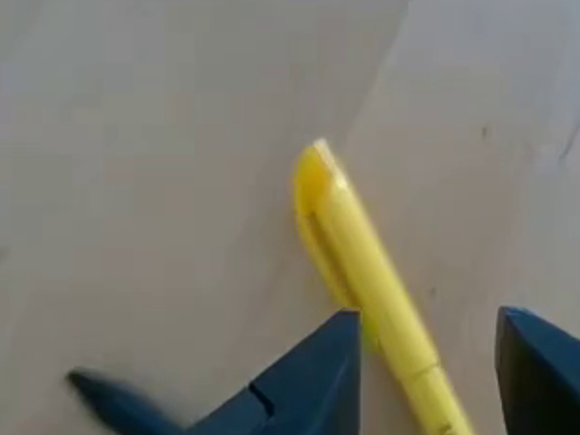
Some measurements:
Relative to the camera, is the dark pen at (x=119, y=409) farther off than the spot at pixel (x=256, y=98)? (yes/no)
No

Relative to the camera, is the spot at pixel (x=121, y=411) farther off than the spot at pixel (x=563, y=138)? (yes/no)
No

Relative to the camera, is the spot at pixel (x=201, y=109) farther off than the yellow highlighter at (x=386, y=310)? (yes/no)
Yes

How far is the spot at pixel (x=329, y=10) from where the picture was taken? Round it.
Somewhere near 0.18 meters.

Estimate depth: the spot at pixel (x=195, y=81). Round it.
Depth: 0.17 meters.

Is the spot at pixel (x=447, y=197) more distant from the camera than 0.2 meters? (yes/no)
No

